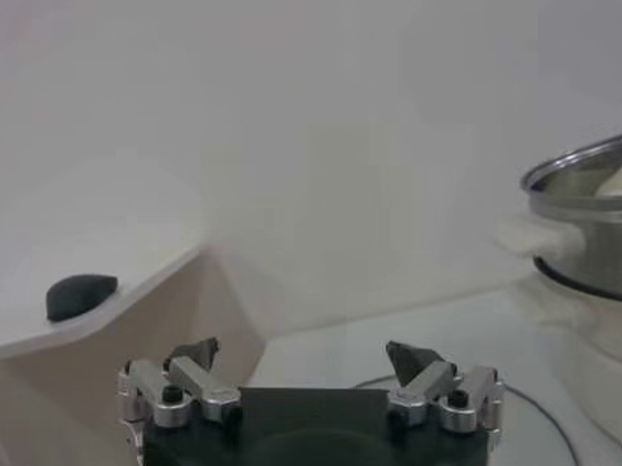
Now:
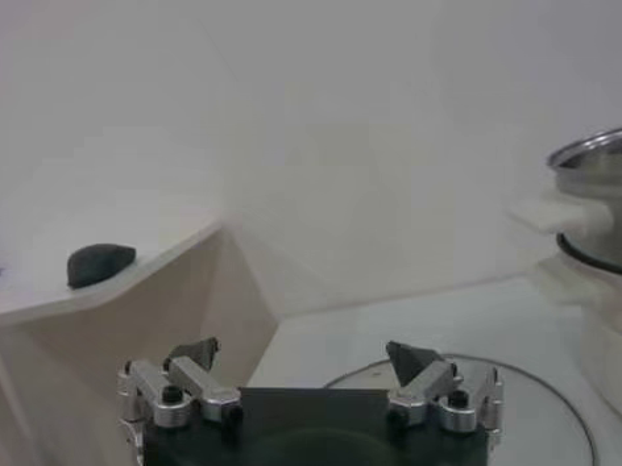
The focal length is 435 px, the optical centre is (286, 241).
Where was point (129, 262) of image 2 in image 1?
[111, 292]
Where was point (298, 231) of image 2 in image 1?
[281, 250]
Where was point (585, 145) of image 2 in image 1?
[556, 164]
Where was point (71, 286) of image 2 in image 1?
[51, 319]
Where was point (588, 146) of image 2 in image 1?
[559, 165]
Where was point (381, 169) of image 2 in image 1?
[360, 187]
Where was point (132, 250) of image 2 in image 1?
[114, 280]
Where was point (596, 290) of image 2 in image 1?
[573, 310]
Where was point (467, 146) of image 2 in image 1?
[443, 163]
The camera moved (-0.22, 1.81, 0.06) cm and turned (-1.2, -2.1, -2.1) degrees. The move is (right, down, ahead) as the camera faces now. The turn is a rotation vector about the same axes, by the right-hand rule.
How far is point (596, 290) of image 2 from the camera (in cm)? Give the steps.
Same point in image 1: (573, 310)
Lens distortion: small
Corrected for the turn = (573, 310) rotated by (1.2, 2.1, 2.1) degrees = (593, 313)
Disparity in y = 313 - 290 = 23 px
Pixels from centre = 313 - 241 = 72 px
Depth = (focal length · move down - pixels from centre · move ahead) / disparity = (435 · 1.81 - 72 · 0.06) / 23 = (787.35 - 4.32) / 23 = 783.03 / 23 = 34.0 cm
